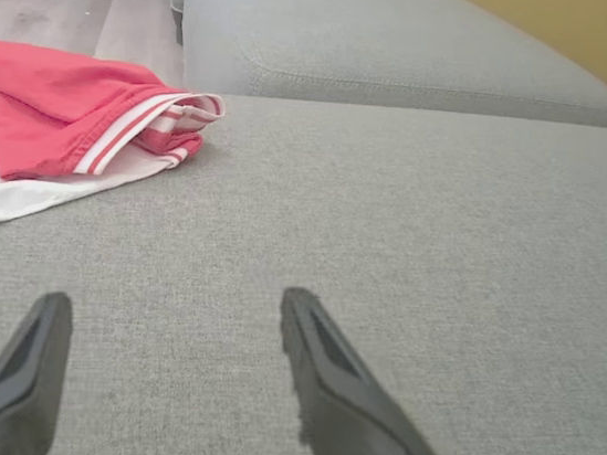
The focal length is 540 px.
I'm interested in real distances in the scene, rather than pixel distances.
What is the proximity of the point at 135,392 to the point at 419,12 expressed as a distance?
0.897 m

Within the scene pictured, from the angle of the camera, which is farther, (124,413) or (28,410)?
(124,413)

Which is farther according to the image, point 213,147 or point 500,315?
point 213,147

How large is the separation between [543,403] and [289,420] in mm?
107

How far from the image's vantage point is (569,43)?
3.402ft

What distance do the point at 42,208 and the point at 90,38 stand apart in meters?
1.719

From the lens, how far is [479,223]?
33.8 cm

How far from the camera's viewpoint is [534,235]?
1.116 ft

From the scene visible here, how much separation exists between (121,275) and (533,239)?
0.231 m

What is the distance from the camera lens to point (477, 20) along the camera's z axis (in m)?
1.002

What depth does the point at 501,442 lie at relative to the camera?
22.0 cm

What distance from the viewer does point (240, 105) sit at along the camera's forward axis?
1.454ft

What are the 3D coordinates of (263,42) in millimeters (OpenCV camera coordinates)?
(-55, -249, 749)

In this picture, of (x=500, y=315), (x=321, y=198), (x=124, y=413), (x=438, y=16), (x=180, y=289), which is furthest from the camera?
(x=438, y=16)

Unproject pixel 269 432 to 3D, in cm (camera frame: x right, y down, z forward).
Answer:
(-1.2, 7.5, 19.5)

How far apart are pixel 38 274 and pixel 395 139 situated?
0.286 m

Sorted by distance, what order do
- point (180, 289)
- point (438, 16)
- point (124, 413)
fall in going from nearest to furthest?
point (124, 413)
point (180, 289)
point (438, 16)

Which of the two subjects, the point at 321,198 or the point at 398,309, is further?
the point at 321,198

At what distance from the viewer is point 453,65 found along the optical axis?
0.780 meters

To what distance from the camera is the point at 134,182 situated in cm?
30.2

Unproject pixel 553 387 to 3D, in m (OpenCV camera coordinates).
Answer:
(0.102, 0.067, 0.248)

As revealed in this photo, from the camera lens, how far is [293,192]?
327 mm

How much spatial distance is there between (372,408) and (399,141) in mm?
364
